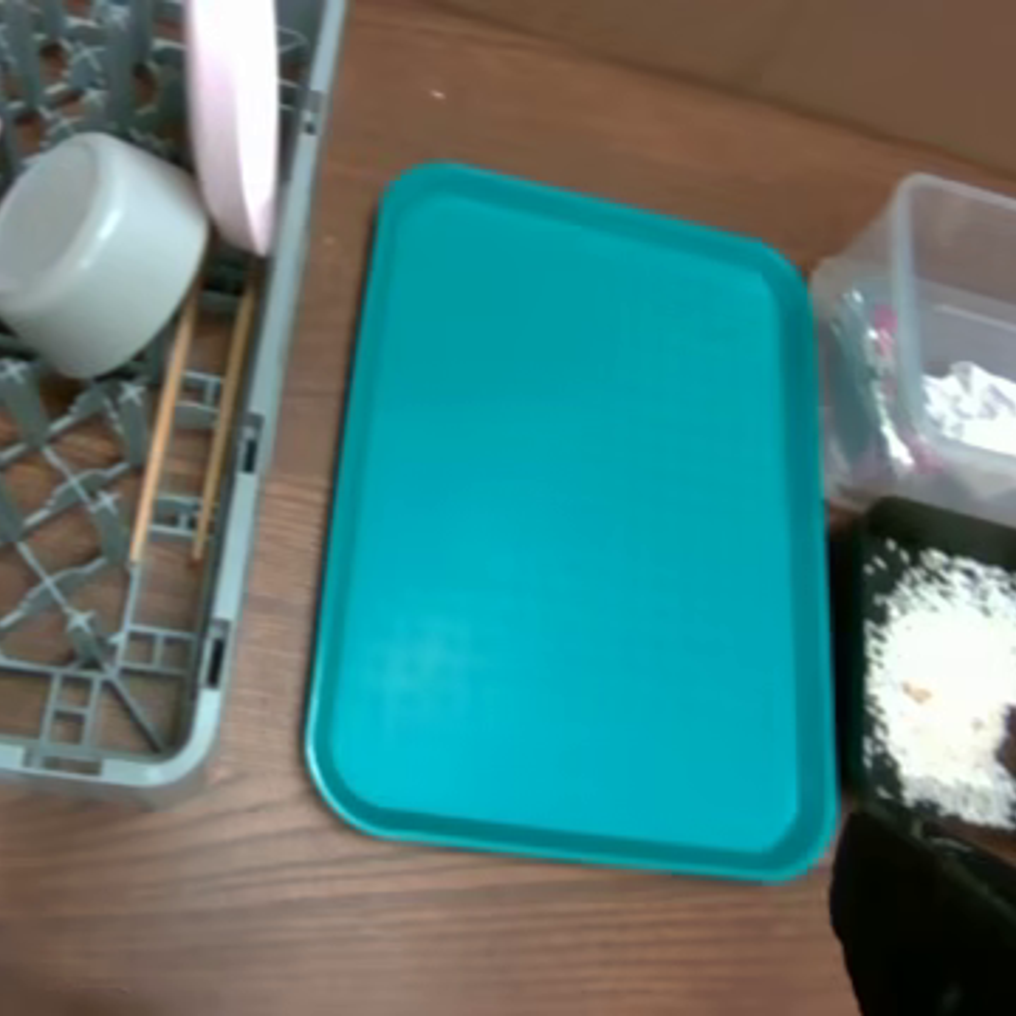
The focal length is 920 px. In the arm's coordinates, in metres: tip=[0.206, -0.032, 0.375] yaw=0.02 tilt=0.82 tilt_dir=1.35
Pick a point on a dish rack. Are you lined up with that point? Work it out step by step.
Dish rack: pixel (40, 664)
Spot straight below the gripper: (200, 824)
Offset right in the picture ≈ -0.082 m
Offset up in the picture ≈ 0.071 m
Picture right, in the arm's axes = (cos(yaw), sin(yaw)) = (cos(0.02), sin(0.02)) = (1.000, 0.020)
Picture up, in the arm's axes = (-sin(yaw), cos(yaw)) = (-0.020, 1.000)
Move = offset right × picture right + offset up × picture up = -0.082 × (1.000, 0.020) + 0.071 × (-0.020, 1.000) = (-0.083, 0.069) m
Target = tip + move = (0.206, -0.032) + (-0.083, 0.069) = (0.123, 0.037) m
Distance to move = √((-0.083)² + 0.069²) = 0.108 m
Lined up (within 0.02 m)? 0.108 ≥ 0.02, so no
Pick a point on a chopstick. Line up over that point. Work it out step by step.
Chopstick: pixel (148, 509)
Spot straight below the gripper: (200, 824)
Offset right in the picture ≈ -0.039 m
Offset up in the picture ≈ 0.152 m
Picture right, in the arm's axes = (cos(yaw), sin(yaw)) = (cos(0.02), sin(0.02)) = (1.000, 0.020)
Picture up, in the arm's axes = (-sin(yaw), cos(yaw)) = (-0.020, 1.000)
Move = offset right × picture right + offset up × picture up = -0.039 × (1.000, 0.020) + 0.152 × (-0.020, 1.000) = (-0.042, 0.151) m
Target = tip + move = (0.206, -0.032) + (-0.042, 0.151) = (0.164, 0.119) m
Distance to move = √((-0.042)² + 0.151²) = 0.157 m
Already lined up (within 0.02 m)? 0.157 ≥ 0.02, so no
